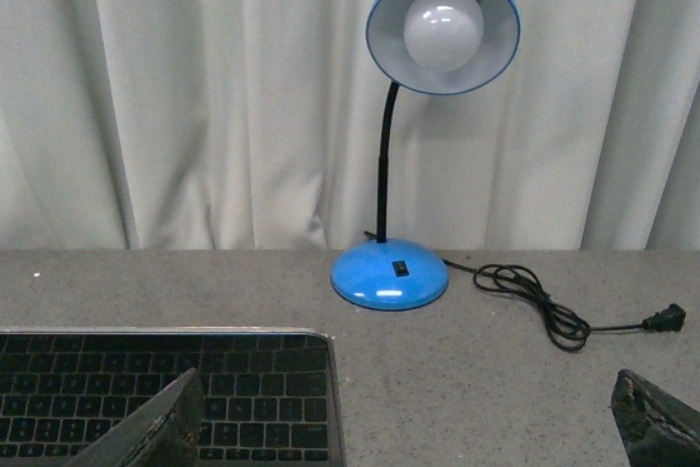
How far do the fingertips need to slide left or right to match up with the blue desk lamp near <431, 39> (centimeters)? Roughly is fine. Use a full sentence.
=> To be in line with the blue desk lamp near <431, 39>, the fingertips should slide 5 cm to the right.
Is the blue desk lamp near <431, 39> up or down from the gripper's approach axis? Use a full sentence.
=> In the gripper's frame, pointing straight at the blue desk lamp near <431, 39> requires the gripper to move up.
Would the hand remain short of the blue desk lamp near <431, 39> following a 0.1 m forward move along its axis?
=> Yes
